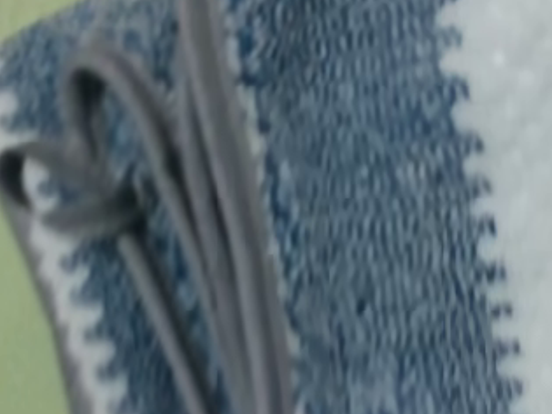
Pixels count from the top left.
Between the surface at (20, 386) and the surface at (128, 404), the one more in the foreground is the surface at (128, 404).
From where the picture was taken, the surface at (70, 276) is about 23 cm away.
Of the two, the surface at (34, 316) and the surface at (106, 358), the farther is the surface at (34, 316).
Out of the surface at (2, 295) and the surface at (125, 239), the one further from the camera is the surface at (2, 295).
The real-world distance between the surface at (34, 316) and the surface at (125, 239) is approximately 7 cm.
